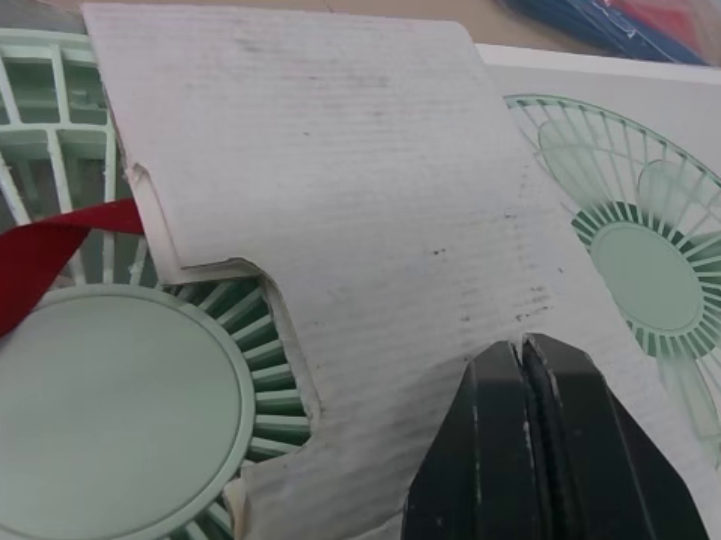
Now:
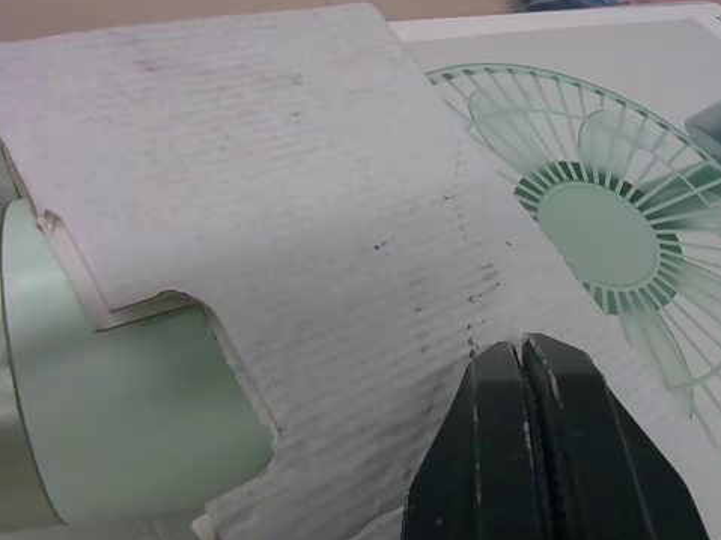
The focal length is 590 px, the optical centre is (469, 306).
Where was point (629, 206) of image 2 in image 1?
[679, 256]
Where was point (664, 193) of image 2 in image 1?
[713, 248]
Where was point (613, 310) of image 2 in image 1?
[652, 352]
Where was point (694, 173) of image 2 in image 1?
out of view
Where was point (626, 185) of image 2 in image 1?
[678, 235]
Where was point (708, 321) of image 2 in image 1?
out of view
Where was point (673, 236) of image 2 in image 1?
[718, 291]
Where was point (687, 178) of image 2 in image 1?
out of view
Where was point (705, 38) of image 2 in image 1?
out of view
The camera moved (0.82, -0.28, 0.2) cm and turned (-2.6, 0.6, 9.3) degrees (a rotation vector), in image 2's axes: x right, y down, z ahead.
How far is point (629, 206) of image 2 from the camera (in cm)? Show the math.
Same point in image 1: (679, 256)
Lens distortion: small
Corrected for the turn = (679, 256) rotated by (2.6, -0.6, -9.3) degrees = (660, 196)
Disparity in x = 660 - 629 = 31 px
Pixels from centre = 660 - 469 = 191 px
Depth = (focal length * move right - pixels from centre * move ahead) / disparity = (590 * 0.82 - 191 * 0.2) / 31 = (483.8 - 38.2) / 31 = 445.6 / 31 = 14.4 cm
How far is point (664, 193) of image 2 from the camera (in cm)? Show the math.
Same point in image 1: (713, 248)
Lens distortion: small
Corrected for the turn = (713, 248) rotated by (2.6, -0.6, -9.3) degrees = (693, 183)
Disparity in x = 693 - 664 = 29 px
Pixels from centre = 693 - 469 = 224 px
Depth = (focal length * move right - pixels from centre * move ahead) / disparity = (590 * 0.82 - 224 * 0.2) / 29 = (483.8 - 44.8) / 29 = 439 / 29 = 15.1 cm
